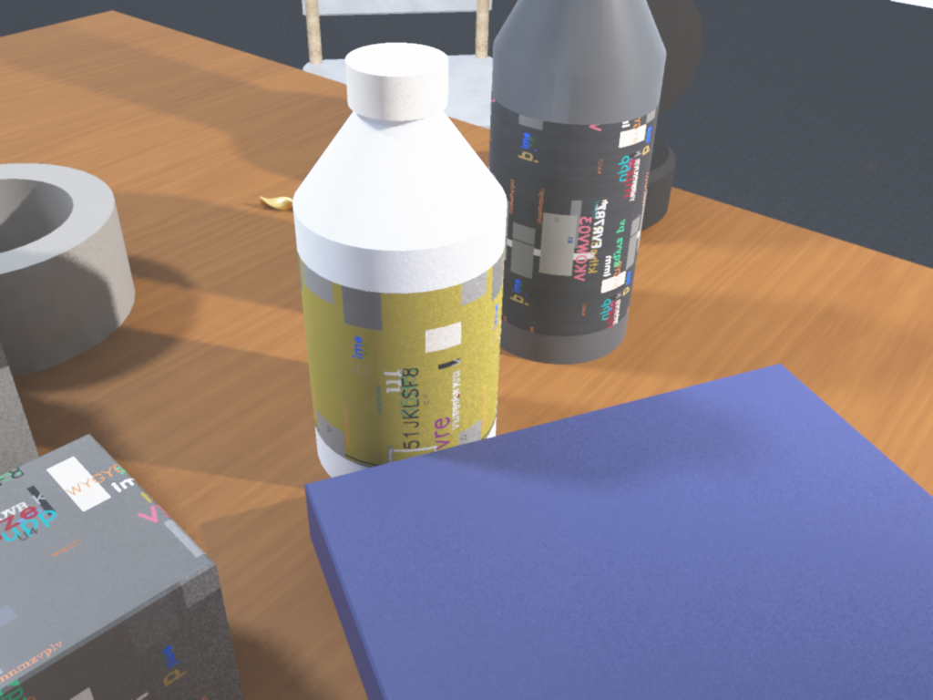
> How far off is the bottle @ 400,270 from whoever took this picture?
I'd say 10.7 inches.
> Estimate how far from the lens pixel 405,455 is.
It's about 12.3 inches away.
> Could you estimate how far pixel 476,140 is from the camera?
The camera is 23.4 inches from pixel 476,140.
> Please report the distance between the lens and pixel 910,468.
Estimated at 13.6 inches.
> I'd like to know how much farther pixel 752,427 is than pixel 309,227 from where the camera is.
Around 1.8 inches, I think.
> Can you tell how far pixel 577,81 is from the camera?
The depth is 12.8 inches.
> What distance separates pixel 96,211 from the camera?
Estimated at 15.8 inches.
